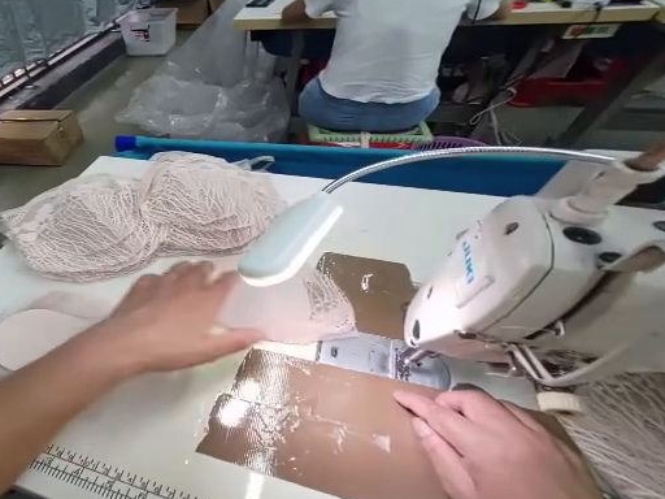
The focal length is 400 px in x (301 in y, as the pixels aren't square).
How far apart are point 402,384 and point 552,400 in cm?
13.1

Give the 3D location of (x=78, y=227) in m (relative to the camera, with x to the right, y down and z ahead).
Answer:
(-0.257, -0.032, 0.368)

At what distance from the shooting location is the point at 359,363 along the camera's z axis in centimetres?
39.4

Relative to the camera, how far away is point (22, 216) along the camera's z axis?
1.196ft

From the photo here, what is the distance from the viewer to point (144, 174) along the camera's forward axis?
0.41 meters

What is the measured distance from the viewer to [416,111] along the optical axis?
127.6cm

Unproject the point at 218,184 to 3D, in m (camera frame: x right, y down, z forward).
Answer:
(-0.120, -0.097, 0.441)

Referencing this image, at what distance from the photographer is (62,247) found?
0.37 meters

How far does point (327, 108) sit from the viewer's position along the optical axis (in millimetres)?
1221

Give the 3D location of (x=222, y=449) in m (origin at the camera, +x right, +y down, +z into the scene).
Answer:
(-0.078, 0.199, 0.301)

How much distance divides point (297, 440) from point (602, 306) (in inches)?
8.80

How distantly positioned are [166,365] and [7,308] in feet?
0.69

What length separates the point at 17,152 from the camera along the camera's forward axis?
147.4 centimetres

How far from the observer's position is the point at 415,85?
1.17 m

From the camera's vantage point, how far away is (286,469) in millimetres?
307
